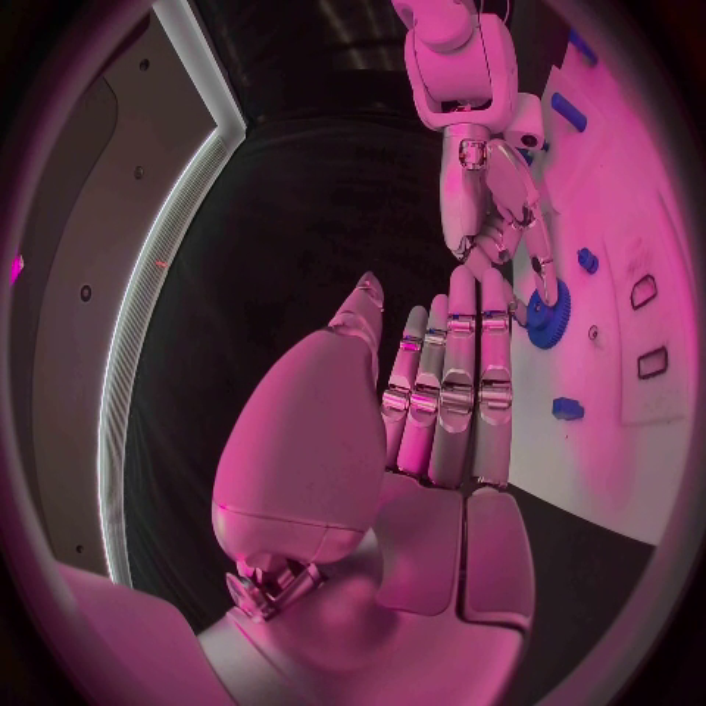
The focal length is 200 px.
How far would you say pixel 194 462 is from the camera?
588 millimetres

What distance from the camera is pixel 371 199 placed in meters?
0.658

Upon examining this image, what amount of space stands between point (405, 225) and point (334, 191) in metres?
0.304

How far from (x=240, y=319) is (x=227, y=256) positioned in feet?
0.902

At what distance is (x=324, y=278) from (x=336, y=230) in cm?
15.9

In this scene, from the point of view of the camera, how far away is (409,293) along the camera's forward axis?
585 millimetres

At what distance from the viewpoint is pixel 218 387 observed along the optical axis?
0.626 meters

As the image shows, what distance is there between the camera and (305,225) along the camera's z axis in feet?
2.216

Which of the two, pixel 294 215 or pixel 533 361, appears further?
pixel 294 215

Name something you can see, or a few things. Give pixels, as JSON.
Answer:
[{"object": "gear", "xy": [553, 311]}]

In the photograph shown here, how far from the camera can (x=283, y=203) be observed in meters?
0.711

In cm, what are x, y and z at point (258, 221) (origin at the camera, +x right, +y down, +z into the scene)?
(-41.7, -44.7, 71.6)

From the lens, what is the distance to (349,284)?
24.28 inches

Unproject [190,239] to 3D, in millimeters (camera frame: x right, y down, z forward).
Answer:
(-899, -495, 786)

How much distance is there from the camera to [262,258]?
68.0 centimetres

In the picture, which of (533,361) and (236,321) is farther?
(236,321)

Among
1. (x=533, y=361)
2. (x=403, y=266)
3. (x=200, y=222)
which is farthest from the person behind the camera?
(x=200, y=222)

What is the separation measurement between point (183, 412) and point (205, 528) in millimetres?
391
